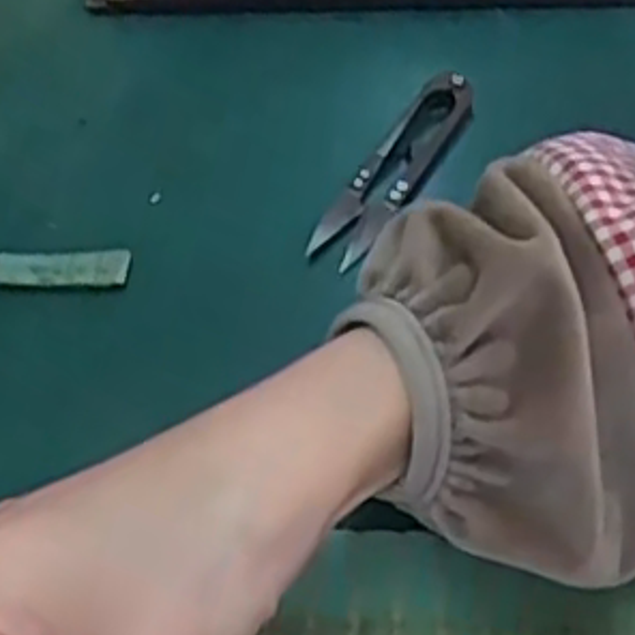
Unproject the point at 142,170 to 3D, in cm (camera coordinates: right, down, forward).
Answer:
(-6.4, -5.4, 44.8)

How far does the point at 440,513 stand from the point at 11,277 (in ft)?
0.644

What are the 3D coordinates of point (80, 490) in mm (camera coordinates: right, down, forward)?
(-54, 39, 274)

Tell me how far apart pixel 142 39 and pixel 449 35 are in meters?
0.127

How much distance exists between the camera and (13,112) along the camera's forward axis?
0.476 meters

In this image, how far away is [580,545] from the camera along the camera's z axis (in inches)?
11.04

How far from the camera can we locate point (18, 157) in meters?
0.461

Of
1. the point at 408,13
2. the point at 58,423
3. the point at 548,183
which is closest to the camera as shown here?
the point at 548,183

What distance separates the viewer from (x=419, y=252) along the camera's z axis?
0.301 m

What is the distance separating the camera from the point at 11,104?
0.478 m

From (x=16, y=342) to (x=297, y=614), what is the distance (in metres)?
0.143

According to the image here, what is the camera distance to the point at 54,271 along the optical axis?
42.0cm

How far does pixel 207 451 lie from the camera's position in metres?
0.281

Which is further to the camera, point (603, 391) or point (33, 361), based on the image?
point (33, 361)

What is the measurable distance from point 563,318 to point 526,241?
2.1 centimetres

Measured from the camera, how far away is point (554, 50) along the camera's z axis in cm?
50.9

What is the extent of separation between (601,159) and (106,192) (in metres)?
0.202

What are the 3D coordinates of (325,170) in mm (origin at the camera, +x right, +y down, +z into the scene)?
(3, -54, 441)

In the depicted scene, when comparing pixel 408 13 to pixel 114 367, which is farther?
pixel 408 13

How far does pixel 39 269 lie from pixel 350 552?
15.8 centimetres

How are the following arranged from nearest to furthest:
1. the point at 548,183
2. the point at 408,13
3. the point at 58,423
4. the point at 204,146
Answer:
the point at 548,183
the point at 58,423
the point at 204,146
the point at 408,13

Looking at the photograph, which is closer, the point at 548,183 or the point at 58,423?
the point at 548,183

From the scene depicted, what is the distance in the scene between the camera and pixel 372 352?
289 millimetres
